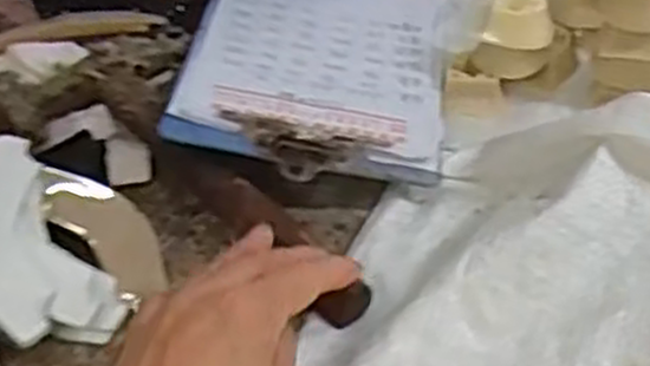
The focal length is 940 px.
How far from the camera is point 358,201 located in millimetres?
516

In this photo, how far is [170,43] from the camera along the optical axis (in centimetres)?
57.7

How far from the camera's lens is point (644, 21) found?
526 millimetres

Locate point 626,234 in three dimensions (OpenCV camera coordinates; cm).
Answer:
(14.0, 2.4, 43.4)

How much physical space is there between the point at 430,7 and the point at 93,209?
0.891ft

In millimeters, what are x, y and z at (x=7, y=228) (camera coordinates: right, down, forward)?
(-155, 22, 463)

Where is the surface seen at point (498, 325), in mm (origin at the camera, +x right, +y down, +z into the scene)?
(77, 63, 415)

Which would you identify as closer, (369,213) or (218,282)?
(218,282)

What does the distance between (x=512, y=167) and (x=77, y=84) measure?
0.847 ft

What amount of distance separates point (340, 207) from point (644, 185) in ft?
0.521

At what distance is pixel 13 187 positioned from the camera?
47.8 centimetres

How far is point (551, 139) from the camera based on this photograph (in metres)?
0.467

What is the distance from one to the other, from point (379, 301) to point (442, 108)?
14.6cm

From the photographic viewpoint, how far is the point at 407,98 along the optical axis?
549 millimetres

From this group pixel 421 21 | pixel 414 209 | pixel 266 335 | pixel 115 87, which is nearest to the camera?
pixel 266 335

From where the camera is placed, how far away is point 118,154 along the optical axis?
1.765 ft

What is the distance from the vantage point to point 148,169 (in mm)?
536

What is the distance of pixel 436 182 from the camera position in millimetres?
496

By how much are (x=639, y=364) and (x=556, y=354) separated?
0.113 ft

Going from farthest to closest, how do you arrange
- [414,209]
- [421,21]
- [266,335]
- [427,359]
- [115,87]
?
[421,21] > [115,87] > [414,209] > [427,359] > [266,335]

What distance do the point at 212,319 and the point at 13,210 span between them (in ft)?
0.598

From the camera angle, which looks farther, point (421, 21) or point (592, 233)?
point (421, 21)

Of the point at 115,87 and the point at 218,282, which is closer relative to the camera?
the point at 218,282
